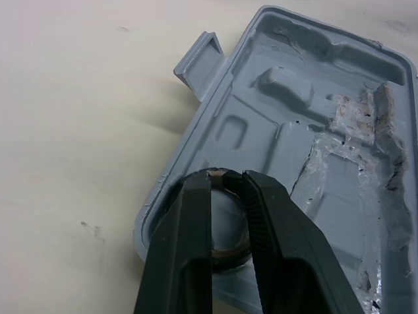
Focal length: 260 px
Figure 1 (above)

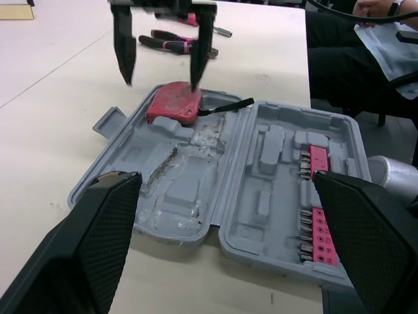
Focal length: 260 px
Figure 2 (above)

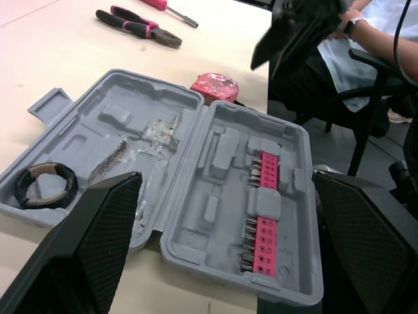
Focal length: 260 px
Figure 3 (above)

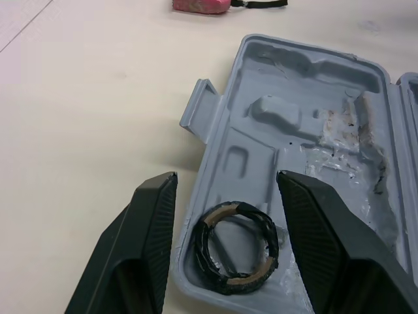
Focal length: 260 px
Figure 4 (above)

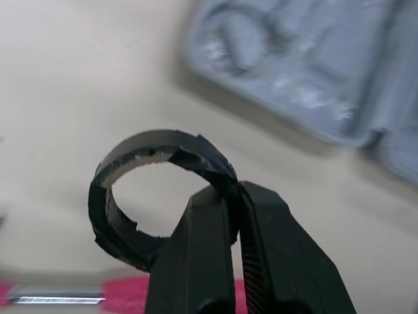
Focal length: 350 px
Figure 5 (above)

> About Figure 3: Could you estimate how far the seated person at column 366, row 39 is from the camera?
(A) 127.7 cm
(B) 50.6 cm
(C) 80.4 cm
(C)
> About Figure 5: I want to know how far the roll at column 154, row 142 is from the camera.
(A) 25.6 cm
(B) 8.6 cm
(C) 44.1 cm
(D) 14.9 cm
(B)
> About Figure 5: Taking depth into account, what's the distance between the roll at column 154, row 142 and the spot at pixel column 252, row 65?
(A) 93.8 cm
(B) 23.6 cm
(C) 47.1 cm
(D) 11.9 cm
(D)
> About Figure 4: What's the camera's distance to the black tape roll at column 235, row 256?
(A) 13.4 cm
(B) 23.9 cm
(A)
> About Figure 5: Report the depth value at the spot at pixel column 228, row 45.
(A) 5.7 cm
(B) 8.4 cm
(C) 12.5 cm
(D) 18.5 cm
(D)
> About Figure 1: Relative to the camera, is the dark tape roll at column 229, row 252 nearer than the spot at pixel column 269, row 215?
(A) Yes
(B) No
(B)
